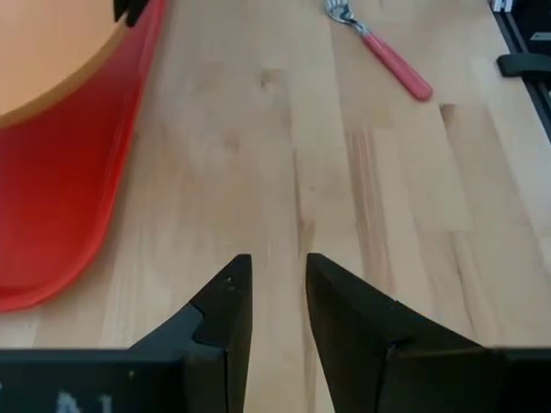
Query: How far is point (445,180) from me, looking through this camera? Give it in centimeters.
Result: About 32.9 cm from the camera.
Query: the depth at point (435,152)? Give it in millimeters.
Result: I'd estimate 343 mm.
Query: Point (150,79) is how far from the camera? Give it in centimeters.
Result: 36.3 cm from the camera.
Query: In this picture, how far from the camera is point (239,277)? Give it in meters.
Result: The depth is 0.087 m.
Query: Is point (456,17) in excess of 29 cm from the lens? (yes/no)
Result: yes
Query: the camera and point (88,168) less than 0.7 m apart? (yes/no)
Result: yes
